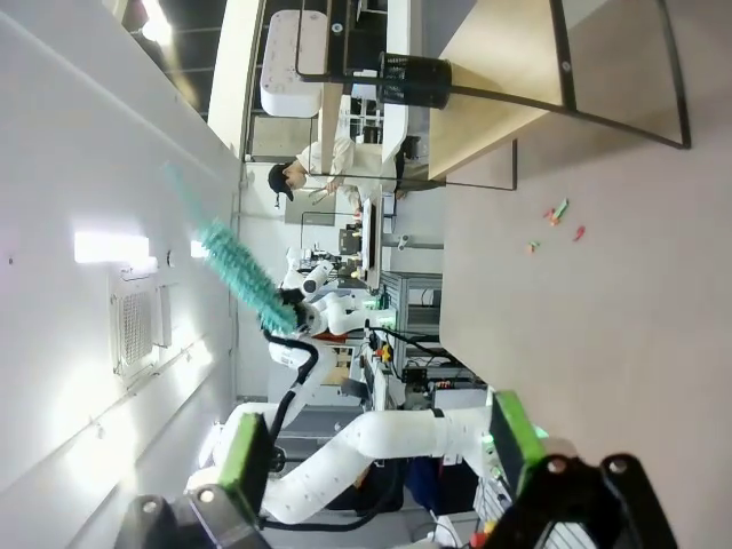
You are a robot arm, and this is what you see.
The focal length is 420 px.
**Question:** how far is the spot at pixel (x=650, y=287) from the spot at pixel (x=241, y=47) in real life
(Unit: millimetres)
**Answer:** ~5369 mm

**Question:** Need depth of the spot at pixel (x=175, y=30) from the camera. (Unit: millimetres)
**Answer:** 4271 mm.

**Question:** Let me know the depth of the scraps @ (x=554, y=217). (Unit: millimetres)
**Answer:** Its depth is about 674 mm.

